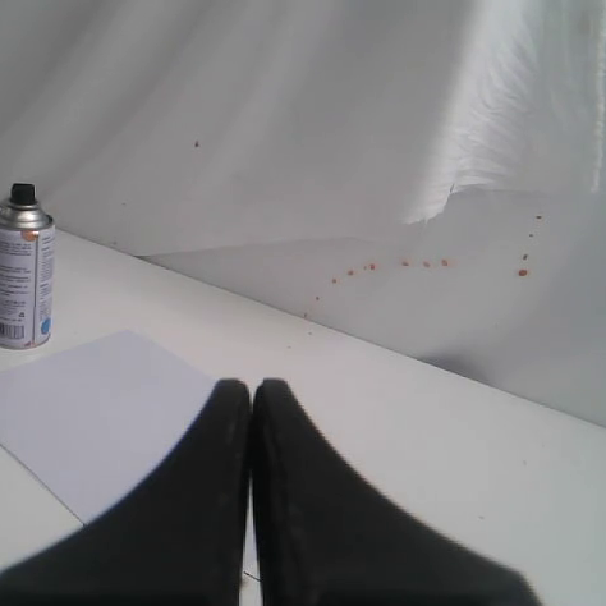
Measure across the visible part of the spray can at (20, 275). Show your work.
Actual span ~ 16.3 cm
Opposite edges: (20, 348), (22, 184)
Span in the image = sqrt((22 - 20)**2 + (348 - 184)**2) = 164 px
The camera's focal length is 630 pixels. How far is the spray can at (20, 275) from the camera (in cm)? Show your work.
Distance from the camera = focal length * actual span / span in the image = 630 * 16.3 / 164 = 62.6 cm
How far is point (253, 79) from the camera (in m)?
0.716
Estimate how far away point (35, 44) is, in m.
0.855
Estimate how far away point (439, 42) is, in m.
0.601
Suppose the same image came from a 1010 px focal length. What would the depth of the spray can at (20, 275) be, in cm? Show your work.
Distance from the camera = focal length * actual span / span in the image = 1010 * 16.3 / 164 = 100.4 cm
